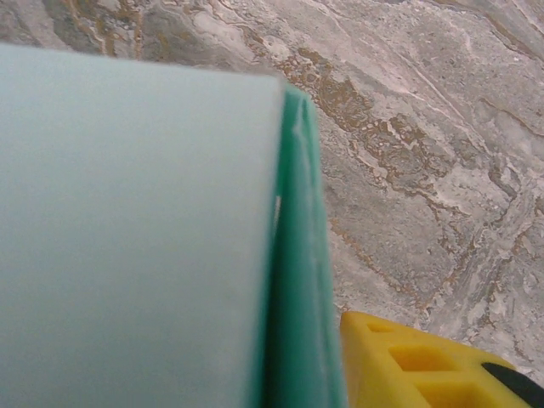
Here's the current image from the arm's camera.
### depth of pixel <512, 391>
2.2 in

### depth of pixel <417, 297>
7.4 in

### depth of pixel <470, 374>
2.4 in

